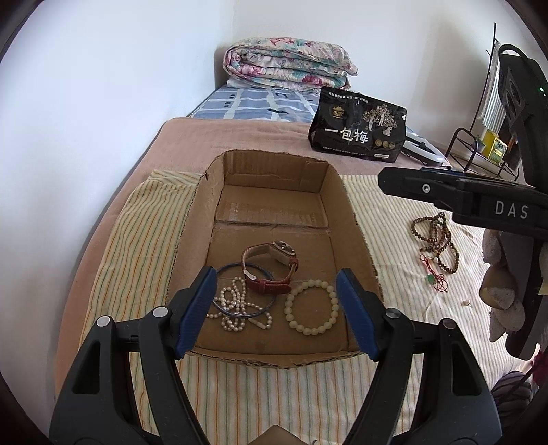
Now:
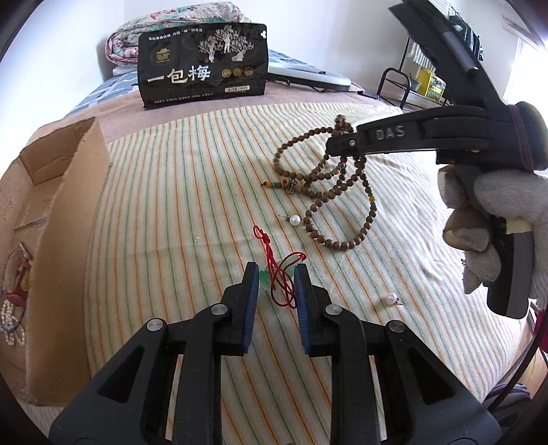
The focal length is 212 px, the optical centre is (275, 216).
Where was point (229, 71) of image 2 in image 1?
[380, 142]
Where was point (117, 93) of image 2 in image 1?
[254, 113]
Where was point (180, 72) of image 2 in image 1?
[349, 131]
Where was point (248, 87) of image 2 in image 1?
[388, 156]
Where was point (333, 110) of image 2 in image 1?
hidden
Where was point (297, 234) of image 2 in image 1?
[436, 266]
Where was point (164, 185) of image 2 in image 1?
[373, 226]
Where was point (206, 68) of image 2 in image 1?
[366, 134]
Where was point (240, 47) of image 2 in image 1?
[389, 123]
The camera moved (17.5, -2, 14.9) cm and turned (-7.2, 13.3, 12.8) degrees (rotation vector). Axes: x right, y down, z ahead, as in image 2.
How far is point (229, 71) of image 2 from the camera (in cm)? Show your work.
In image 1: (380, 142)
Lens distortion: too large to triangulate
Estimated depth ≈ 30.0 cm
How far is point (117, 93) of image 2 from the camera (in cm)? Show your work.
In image 1: (254, 113)
Lens distortion: too large to triangulate
Estimated depth ≈ 41.1 cm
